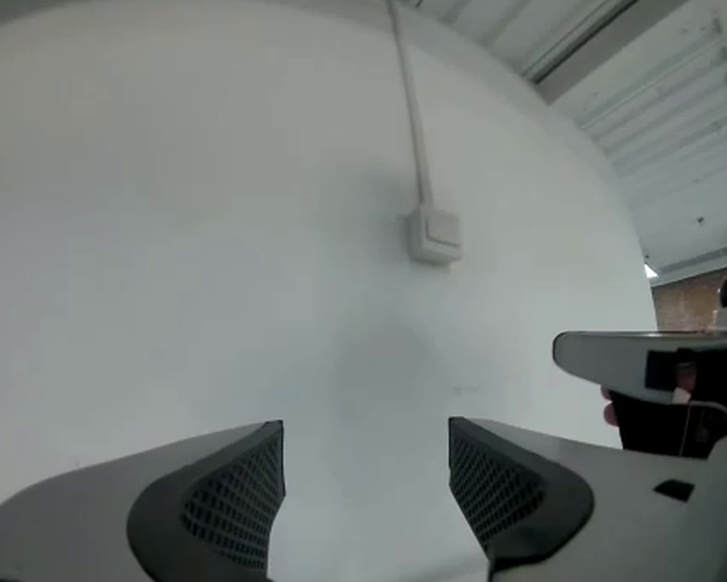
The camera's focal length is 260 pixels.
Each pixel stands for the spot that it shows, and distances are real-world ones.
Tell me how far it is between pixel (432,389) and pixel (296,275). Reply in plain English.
Measured in 3D, the distance from pixel (432,389) to pixel (296,275) is 27.0 centimetres.
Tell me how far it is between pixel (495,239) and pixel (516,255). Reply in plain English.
Measured in 3D, the distance from pixel (495,239) to pixel (516,255) is 7.4 centimetres.
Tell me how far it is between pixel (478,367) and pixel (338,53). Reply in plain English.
Measured in 3D, the distance from pixel (478,367) to pixel (338,53) is 76.8 centimetres.
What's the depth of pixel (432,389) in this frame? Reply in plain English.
In camera coordinates, pixel (432,389) has a depth of 38.1 centimetres.
